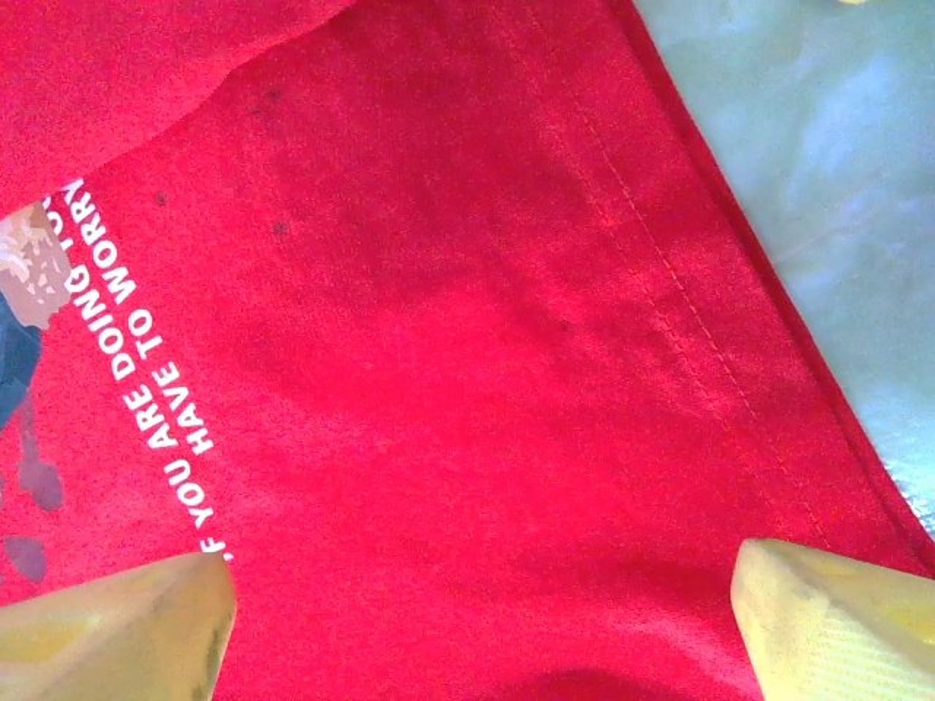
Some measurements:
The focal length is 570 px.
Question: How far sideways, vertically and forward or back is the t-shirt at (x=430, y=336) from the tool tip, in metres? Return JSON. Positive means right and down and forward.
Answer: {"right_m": -0.012, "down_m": -0.018, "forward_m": 0.056}

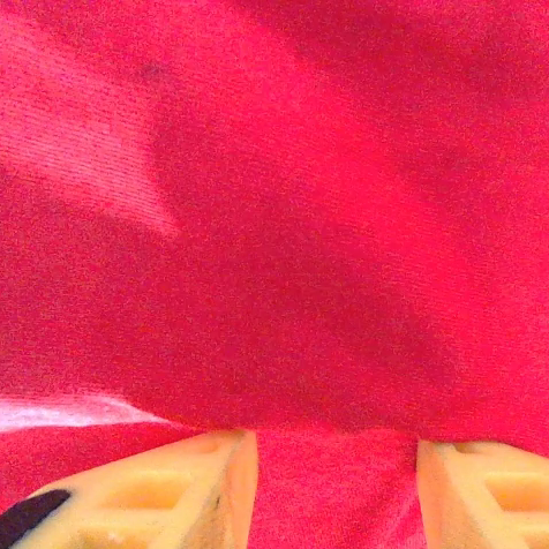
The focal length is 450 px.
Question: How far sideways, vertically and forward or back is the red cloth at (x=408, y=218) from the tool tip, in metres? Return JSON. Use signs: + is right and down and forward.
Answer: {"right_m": 0.011, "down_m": -0.045, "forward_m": 0.000}

